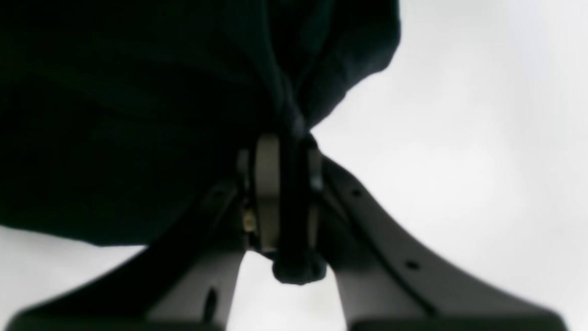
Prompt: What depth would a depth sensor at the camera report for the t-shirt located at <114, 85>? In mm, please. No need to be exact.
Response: 126

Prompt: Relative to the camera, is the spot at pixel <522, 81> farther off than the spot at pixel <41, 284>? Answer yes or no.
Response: No

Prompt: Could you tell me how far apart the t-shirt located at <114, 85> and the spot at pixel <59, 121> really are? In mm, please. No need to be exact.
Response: 35

